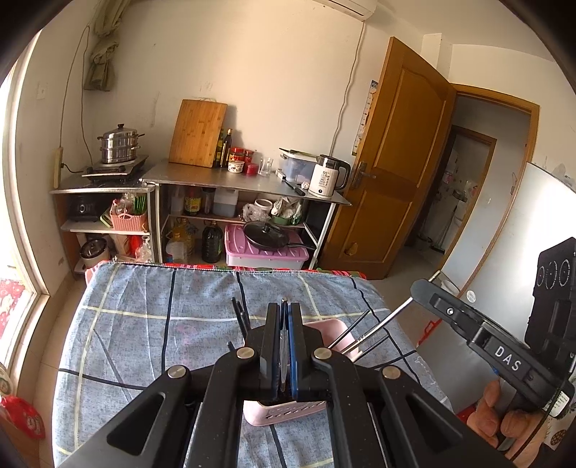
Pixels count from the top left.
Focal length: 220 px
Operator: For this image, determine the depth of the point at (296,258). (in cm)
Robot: About 140.7 cm.
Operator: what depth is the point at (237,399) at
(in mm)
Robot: Depth: 62 mm.
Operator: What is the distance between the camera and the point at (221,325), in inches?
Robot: 16.0 in, roughly.
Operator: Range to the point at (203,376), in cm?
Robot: The point at (203,376) sits about 6.8 cm away.
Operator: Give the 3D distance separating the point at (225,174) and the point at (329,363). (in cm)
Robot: ~134.4 cm
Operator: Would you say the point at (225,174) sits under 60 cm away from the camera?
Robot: no
